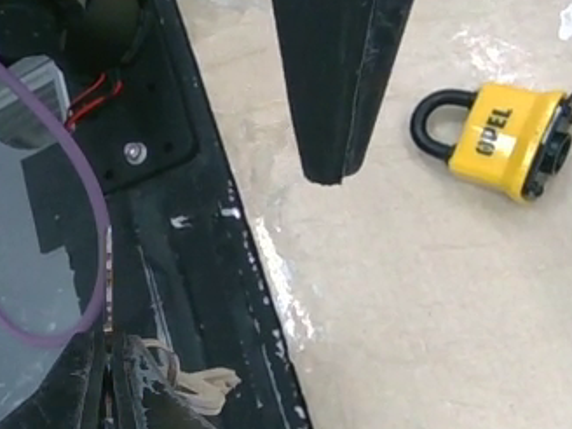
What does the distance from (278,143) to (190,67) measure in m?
0.074

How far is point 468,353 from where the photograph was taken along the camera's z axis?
0.370 m

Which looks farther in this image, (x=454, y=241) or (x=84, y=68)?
(x=84, y=68)

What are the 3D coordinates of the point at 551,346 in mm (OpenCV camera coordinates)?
(112, 57, 360)

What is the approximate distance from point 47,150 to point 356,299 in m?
0.211

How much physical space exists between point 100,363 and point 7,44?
12.07 inches

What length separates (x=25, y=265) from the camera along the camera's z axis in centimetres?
44.8

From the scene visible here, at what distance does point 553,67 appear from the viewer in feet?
1.261

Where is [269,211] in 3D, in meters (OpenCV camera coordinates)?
(-0.011, -0.001, 0.414)

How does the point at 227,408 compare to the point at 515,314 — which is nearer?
the point at 515,314

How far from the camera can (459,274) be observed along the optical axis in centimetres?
37.8

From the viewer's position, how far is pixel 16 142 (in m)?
0.469

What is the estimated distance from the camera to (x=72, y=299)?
17.02 inches

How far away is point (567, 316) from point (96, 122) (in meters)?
0.269

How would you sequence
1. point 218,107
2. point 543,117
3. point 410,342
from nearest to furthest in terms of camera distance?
point 543,117 → point 410,342 → point 218,107

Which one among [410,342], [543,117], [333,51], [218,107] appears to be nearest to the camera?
[333,51]

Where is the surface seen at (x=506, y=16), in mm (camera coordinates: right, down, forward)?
(103, -96, 396)

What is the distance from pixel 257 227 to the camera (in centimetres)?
41.4

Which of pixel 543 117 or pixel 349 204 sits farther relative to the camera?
pixel 349 204

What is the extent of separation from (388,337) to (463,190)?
7.8 centimetres

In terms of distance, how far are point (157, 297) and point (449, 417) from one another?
15.9cm

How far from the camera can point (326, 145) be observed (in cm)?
13.9

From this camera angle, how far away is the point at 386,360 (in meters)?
0.380
